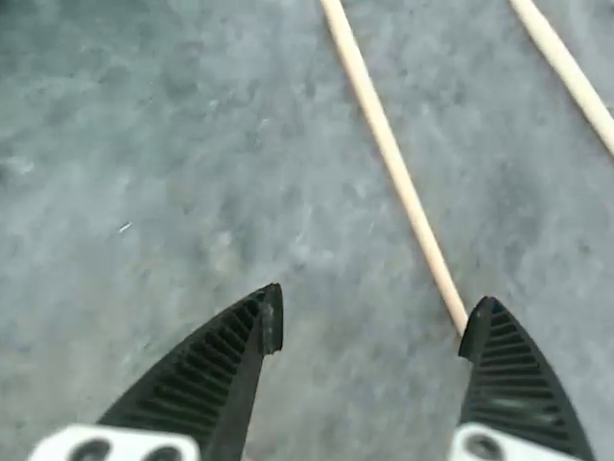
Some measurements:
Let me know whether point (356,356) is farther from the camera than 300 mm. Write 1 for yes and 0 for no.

0

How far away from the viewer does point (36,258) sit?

Roughly 175 mm.

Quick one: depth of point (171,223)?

Roughly 175 mm.

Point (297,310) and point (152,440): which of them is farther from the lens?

Point (297,310).

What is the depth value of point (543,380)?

Roughly 93 mm.

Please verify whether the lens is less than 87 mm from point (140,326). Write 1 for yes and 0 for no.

0

